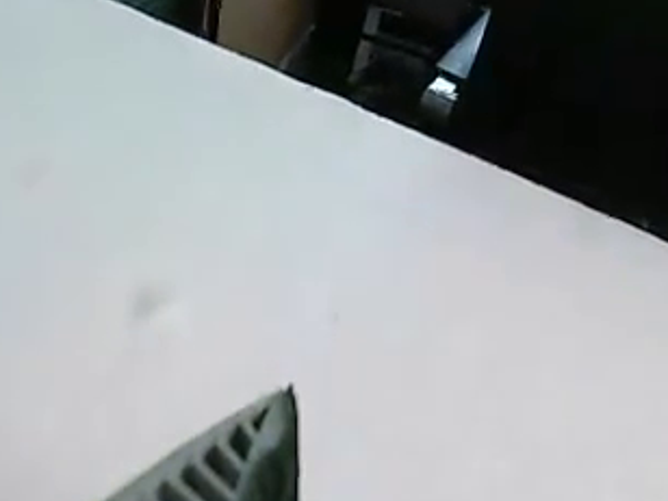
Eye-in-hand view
1. Tell me the distance between the camera and the white tabletop seen at 109,196.
15.9 inches.
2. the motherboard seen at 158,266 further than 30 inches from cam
I don't see any motherboard in this image.
3. Say how far the surface at 588,107 is from the surface at 278,287.
17.1 inches.
